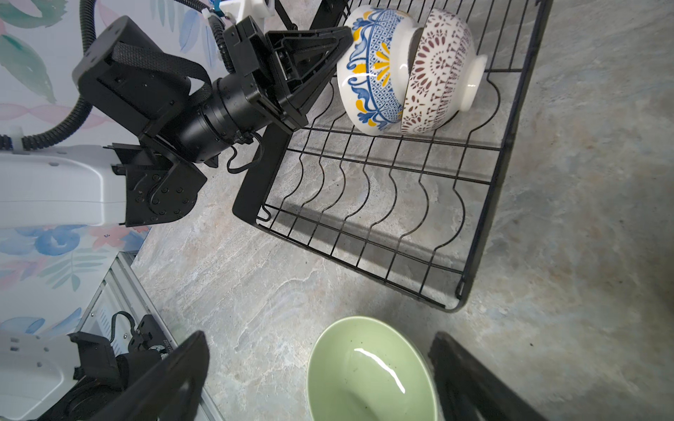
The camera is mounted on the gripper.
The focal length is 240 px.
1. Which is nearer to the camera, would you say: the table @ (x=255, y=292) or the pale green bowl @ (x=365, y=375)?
The pale green bowl.
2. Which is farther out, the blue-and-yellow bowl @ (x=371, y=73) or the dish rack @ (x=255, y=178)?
The dish rack.
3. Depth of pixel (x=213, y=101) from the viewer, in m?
0.230 metres.
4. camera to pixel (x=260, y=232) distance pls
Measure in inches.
15.5 inches.
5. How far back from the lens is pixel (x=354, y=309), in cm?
29.0 centimetres.
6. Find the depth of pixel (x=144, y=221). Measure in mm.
240 millimetres.
